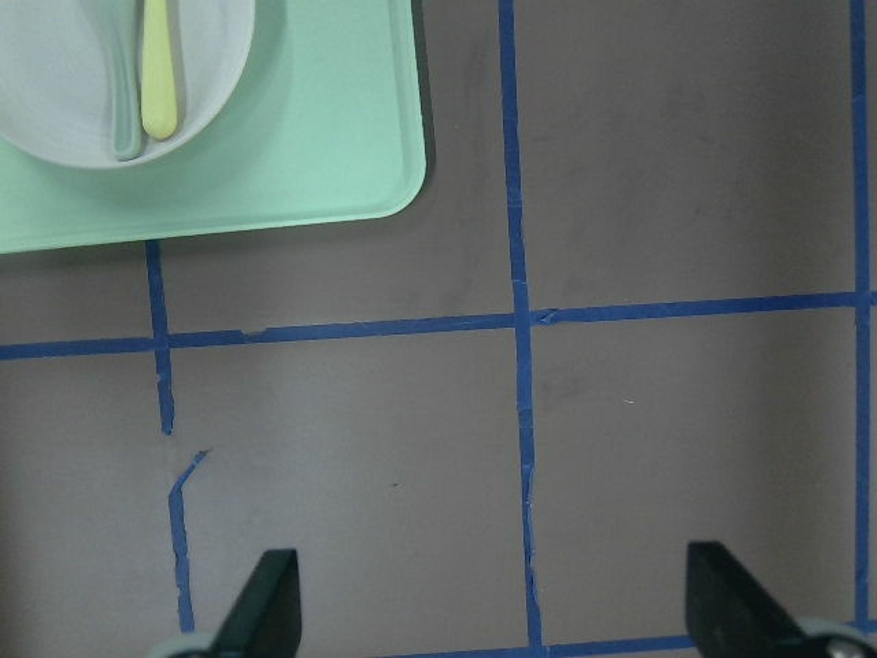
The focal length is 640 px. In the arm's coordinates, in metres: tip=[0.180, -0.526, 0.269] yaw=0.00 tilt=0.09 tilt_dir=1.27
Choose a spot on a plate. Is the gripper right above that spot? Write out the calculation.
Plate: at (52, 65)
Going straight down, the gripper lands at: (452, 409)
Error right in the picture ≈ -0.254 m
Error up in the picture ≈ 0.234 m
Picture right, in the arm's axes = (cos(yaw), sin(yaw)) = (cos(0.00), sin(0.00)) = (1.000, 0.000)
Picture up, in the arm's axes = (-sin(yaw), cos(yaw)) = (0.000, 1.000)
Move = error right · picture right + error up · picture up = -0.254 · (1.000, 0.000) + 0.234 · (0.000, 1.000) = (-0.254, 0.234) m
Target = tip + move = (0.180, -0.526) + (-0.254, 0.234) = (-0.074, -0.292) m
Distance to move = √((-0.254)² + 0.234²) = 0.345 m
Lined up (within 0.02 m)? 0.345 ≥ 0.02, so no
